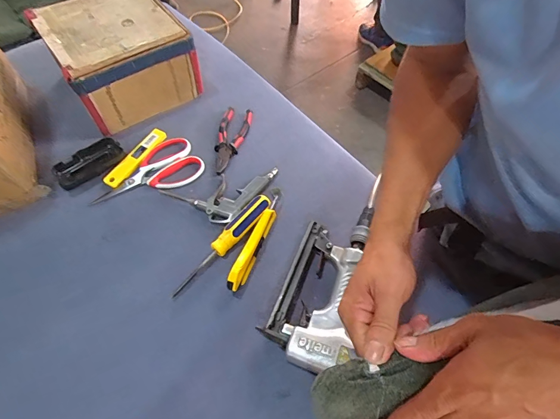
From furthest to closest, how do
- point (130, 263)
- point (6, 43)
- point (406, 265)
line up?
point (6, 43), point (130, 263), point (406, 265)

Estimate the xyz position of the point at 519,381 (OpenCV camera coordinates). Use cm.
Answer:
(15.5, 11.1, 22.7)

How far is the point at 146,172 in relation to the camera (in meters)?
0.591

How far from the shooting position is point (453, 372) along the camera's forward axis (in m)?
0.249

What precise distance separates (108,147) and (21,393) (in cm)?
37.6

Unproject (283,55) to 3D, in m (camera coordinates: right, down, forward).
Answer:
(0.021, -0.853, 1.945)

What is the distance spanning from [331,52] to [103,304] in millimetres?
1853

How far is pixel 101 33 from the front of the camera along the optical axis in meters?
0.599

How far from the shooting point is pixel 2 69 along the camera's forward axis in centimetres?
59.7

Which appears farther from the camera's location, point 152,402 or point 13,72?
point 13,72

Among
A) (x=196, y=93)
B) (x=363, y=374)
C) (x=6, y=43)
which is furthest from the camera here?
(x=6, y=43)

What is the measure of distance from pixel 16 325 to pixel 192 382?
25.0cm

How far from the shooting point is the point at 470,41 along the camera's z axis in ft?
0.781

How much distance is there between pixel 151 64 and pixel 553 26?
56.5 centimetres

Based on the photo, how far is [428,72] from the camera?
364mm

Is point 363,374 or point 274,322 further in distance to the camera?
point 274,322

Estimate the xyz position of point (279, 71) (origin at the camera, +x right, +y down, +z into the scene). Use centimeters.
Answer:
(-0.5, -73.3, 186.8)

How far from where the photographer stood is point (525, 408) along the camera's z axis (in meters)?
0.229

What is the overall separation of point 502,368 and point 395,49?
1721 mm

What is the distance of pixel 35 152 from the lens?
1.973 feet

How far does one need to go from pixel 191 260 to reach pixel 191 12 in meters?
2.061

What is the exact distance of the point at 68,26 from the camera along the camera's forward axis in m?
0.609
